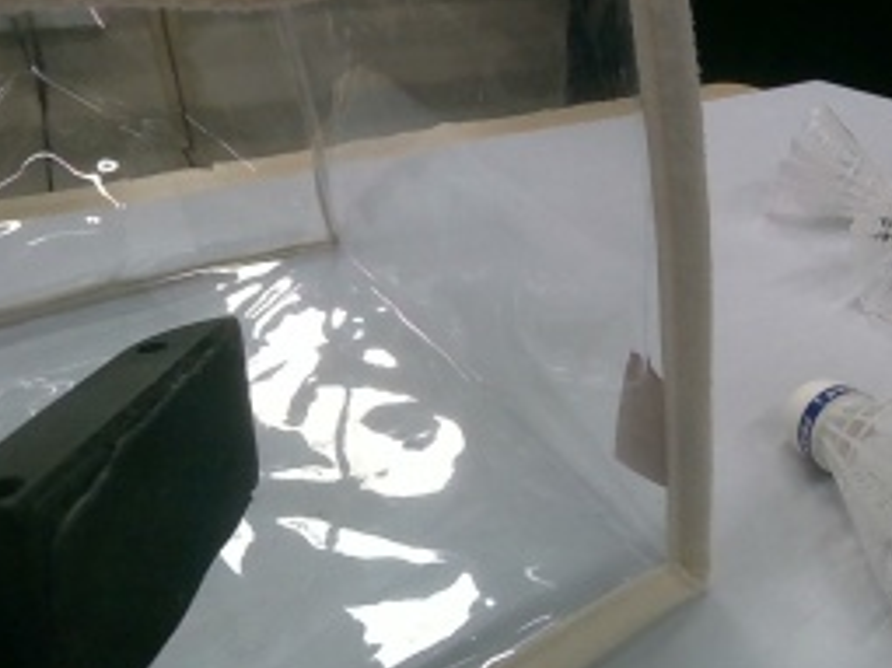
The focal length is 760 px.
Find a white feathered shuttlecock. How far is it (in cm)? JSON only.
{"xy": [834, 183], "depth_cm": 38.6}
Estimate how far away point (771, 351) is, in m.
0.296
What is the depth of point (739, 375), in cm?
28.1
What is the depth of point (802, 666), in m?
0.175
